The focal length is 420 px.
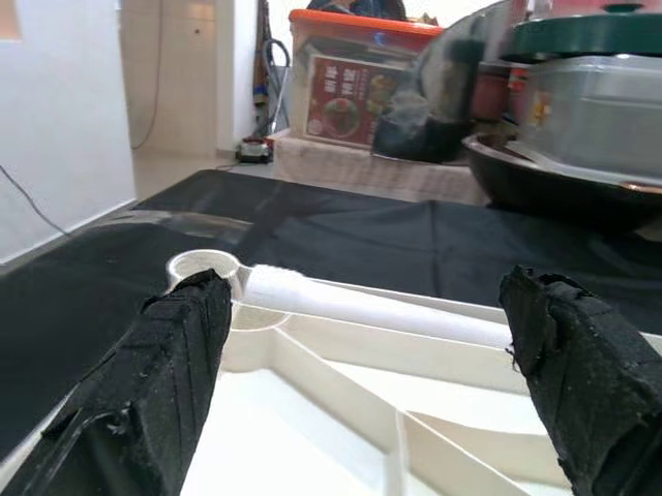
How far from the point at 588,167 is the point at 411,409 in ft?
1.513

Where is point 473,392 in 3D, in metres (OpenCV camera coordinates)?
(0.089, 0.094, 0.269)

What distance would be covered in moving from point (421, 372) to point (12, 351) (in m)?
0.265

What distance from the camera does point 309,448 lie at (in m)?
0.218

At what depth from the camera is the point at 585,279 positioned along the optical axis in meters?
0.457

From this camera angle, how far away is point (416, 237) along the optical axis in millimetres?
511

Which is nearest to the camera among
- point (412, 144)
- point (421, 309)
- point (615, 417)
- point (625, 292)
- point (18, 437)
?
point (615, 417)

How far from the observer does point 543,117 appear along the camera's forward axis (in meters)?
0.638

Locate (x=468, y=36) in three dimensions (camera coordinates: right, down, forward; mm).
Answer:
(278, -431, 867)

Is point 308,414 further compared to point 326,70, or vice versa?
point 326,70

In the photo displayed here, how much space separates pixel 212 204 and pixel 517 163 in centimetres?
42.6

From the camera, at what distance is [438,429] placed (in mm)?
224

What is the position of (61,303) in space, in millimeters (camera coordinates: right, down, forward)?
(-208, 45, 320)

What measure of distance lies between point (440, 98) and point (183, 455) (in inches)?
36.86

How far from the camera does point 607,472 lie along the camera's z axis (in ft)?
0.215

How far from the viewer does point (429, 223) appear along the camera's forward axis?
1.820 feet

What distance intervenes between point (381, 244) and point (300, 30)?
2.170 feet

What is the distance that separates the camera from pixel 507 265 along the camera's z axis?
1.532 feet

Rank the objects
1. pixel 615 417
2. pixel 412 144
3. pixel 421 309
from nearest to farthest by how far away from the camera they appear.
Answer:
pixel 615 417 → pixel 421 309 → pixel 412 144

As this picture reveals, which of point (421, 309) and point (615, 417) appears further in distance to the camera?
point (421, 309)

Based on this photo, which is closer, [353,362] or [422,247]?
[353,362]

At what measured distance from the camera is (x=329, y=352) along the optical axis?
0.276 m

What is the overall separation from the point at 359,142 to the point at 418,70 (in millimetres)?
194
